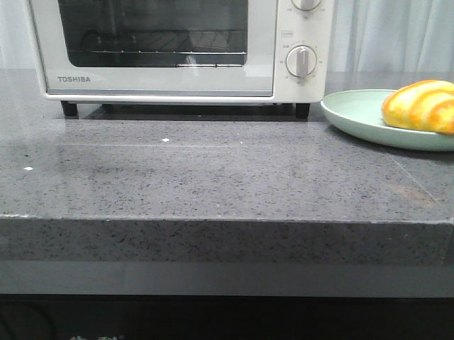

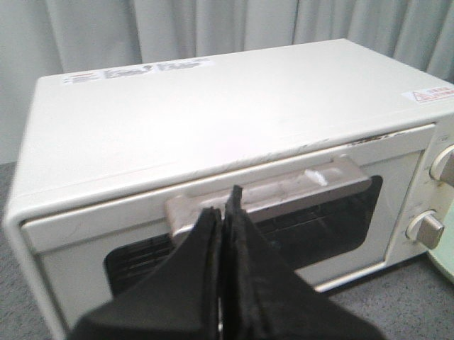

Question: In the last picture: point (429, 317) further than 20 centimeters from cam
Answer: Yep

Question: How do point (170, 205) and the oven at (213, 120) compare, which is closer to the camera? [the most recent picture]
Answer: Point (170, 205).

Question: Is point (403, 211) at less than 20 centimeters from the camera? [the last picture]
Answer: Nope

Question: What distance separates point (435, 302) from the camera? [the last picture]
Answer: It's 35.4 centimeters away.

